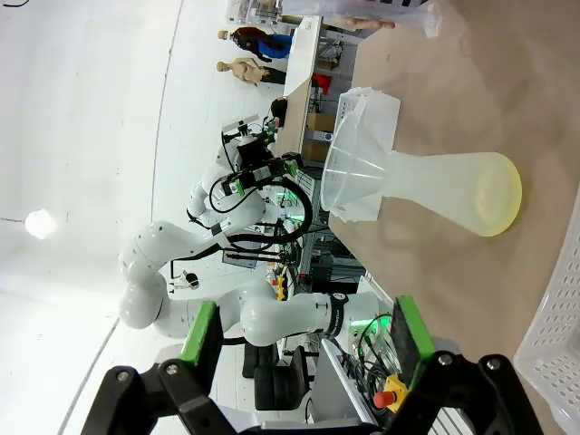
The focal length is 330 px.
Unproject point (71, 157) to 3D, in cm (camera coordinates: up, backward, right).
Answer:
(90.7, -374.8, -304.5)

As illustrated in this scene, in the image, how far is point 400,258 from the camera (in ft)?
1.911

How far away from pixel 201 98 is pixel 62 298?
3245 millimetres

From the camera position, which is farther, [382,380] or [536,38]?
[382,380]

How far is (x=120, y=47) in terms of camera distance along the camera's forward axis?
3.476m

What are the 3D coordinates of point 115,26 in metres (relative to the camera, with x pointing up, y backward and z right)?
(2.608, -3.360, -2.348)

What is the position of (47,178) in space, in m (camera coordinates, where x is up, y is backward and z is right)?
(0.628, -3.730, -3.479)

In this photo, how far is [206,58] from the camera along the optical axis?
12.484 ft

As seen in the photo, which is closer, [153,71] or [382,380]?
[382,380]

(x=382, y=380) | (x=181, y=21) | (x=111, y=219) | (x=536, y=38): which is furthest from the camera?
(x=111, y=219)

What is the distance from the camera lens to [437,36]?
1.596 feet

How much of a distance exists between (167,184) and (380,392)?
13.572ft

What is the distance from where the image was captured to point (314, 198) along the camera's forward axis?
1.945 meters

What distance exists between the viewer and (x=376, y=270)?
67.5cm

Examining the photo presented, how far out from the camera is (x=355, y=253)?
797mm

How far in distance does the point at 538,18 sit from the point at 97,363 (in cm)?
373.8

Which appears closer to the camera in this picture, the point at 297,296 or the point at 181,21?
the point at 297,296

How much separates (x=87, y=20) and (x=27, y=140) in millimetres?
1880

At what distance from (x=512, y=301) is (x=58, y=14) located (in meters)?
5.355

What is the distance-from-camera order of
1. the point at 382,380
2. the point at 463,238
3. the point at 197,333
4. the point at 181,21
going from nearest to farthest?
the point at 197,333
the point at 463,238
the point at 382,380
the point at 181,21

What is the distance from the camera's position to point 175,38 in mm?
3627

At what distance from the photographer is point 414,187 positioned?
0.313 m

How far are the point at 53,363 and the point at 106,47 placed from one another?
3.862 m
